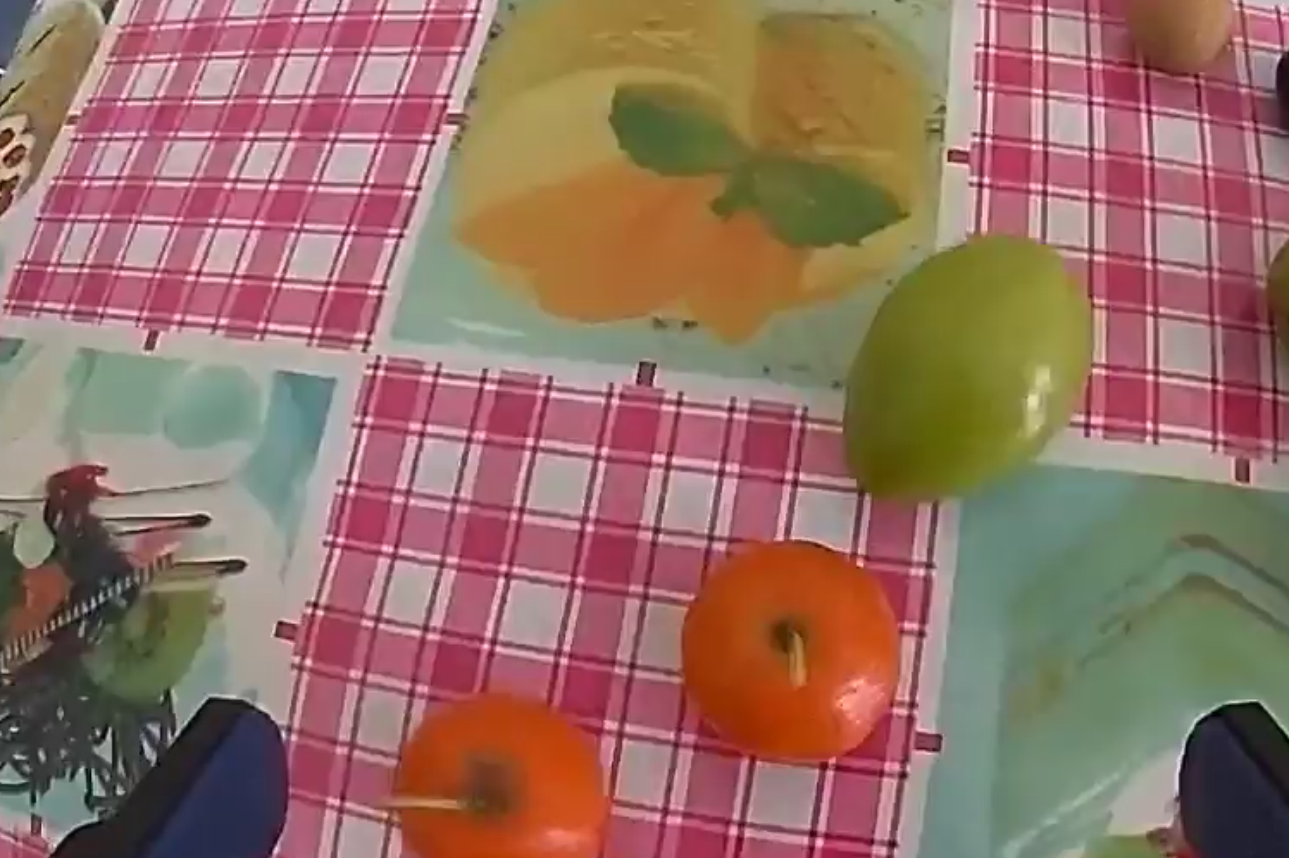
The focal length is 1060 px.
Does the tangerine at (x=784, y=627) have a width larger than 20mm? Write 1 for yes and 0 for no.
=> 1
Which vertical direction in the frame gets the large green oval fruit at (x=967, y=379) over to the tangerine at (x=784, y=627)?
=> down
